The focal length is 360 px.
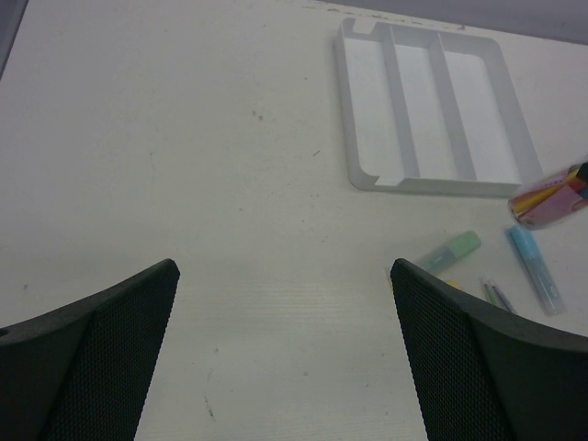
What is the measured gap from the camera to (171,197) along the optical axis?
1.303ft

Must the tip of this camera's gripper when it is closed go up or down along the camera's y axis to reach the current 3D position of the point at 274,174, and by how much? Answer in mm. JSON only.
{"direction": "up", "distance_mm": 84}

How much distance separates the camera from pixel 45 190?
374 mm

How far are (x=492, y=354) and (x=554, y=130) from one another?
63.2 centimetres

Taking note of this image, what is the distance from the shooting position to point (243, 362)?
0.350m

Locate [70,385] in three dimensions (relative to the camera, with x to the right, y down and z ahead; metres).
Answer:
(-0.054, 0.038, 0.083)

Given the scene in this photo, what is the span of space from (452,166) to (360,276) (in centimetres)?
21.2

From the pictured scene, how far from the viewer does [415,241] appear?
43.7 centimetres

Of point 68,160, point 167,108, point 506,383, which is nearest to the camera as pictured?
point 506,383

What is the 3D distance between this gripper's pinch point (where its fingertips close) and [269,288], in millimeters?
239

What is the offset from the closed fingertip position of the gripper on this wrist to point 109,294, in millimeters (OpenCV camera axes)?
(-48, -4, -44)

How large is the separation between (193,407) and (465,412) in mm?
308

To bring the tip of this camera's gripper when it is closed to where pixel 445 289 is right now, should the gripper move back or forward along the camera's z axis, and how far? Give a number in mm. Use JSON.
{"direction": "back", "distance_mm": 44}

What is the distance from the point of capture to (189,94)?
0.452 meters

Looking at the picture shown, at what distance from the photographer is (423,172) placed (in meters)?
0.475

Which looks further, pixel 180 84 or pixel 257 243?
pixel 180 84

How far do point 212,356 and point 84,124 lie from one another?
0.300 m

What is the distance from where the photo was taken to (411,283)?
0.122 meters

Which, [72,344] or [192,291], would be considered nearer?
[72,344]

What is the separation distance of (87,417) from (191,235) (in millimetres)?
306

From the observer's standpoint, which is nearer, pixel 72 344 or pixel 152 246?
pixel 72 344

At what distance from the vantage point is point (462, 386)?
83 mm

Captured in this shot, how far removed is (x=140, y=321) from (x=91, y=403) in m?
0.030

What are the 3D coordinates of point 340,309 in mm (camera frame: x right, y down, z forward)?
(44, 93, 388)

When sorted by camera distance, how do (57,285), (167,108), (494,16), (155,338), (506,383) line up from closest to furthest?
(506,383), (155,338), (57,285), (167,108), (494,16)

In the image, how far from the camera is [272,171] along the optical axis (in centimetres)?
43.4

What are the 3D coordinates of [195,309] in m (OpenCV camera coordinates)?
(-0.105, 0.086, 0.360)
